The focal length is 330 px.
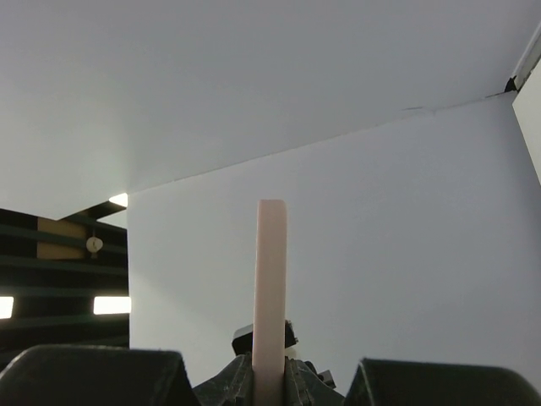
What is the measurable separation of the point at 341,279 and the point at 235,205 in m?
0.237

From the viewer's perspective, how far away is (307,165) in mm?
608

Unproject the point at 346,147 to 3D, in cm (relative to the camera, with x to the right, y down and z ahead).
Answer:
(13.7, -9.6, 59.0)

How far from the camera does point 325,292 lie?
0.561 meters

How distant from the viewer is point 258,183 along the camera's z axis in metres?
0.627

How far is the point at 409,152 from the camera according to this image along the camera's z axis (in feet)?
1.826

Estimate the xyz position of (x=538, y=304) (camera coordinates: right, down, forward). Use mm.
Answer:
(378, 143, 461)

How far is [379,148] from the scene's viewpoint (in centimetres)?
57.2

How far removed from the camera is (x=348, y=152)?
1.929 ft

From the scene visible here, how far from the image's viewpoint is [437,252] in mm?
520

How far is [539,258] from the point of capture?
0.464 m

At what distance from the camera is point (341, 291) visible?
21.81 inches

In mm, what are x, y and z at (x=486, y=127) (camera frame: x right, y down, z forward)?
(349, -119, 528)
